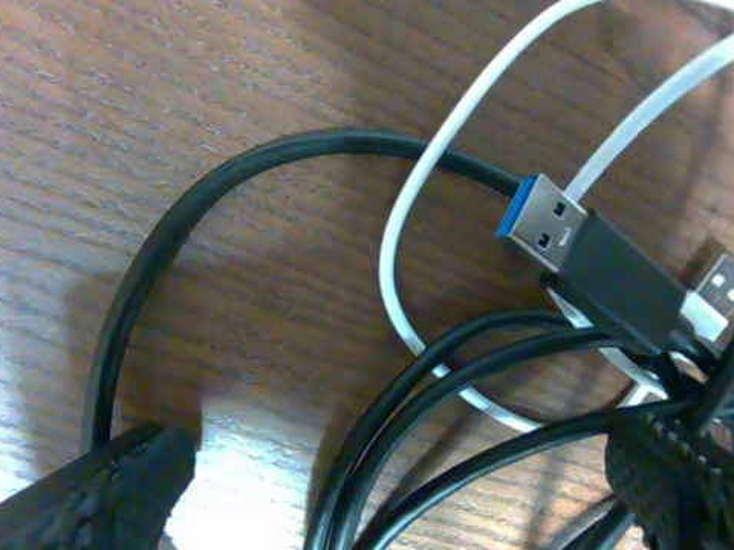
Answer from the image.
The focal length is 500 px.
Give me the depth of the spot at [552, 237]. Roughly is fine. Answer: about 10 centimetres
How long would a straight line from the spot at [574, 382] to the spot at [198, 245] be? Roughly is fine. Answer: about 9 centimetres
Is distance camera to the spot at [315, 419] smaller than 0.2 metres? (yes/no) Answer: yes
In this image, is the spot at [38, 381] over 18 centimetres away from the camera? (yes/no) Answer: no
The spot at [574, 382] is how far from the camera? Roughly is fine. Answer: about 12 centimetres
